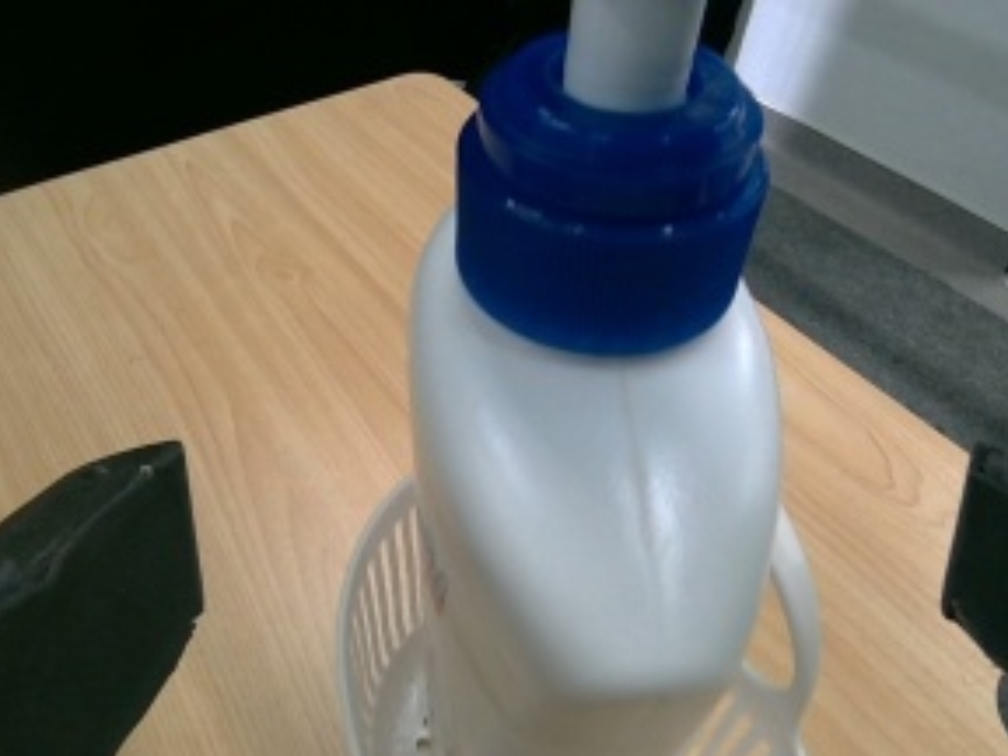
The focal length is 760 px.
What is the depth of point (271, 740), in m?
0.26
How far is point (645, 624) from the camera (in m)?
0.08
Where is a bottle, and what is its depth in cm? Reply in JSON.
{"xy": [600, 428], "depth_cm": 8.9}
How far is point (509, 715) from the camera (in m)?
0.10
